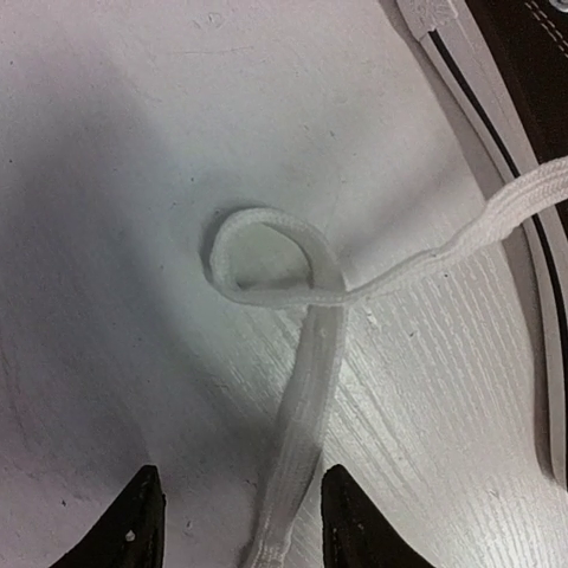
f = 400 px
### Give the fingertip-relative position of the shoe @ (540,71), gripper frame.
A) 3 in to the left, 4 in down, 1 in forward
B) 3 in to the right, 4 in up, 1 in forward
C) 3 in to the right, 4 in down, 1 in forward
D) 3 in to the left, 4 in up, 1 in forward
B

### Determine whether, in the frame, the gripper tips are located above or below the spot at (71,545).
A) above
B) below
A

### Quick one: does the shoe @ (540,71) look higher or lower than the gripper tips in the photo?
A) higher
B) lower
A

